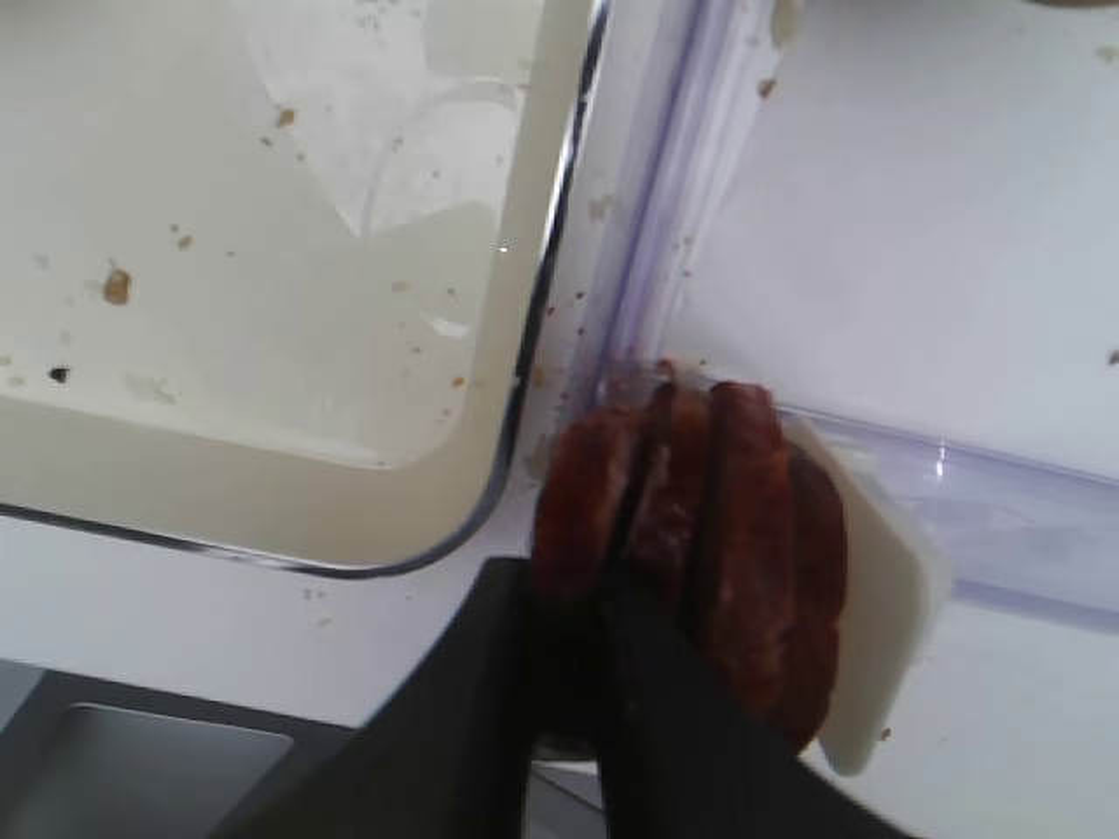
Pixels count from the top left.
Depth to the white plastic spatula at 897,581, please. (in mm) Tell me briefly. The white plastic spatula at 897,581 sits about 118mm away.
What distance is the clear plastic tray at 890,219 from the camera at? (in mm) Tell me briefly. The clear plastic tray at 890,219 sits about 159mm away.
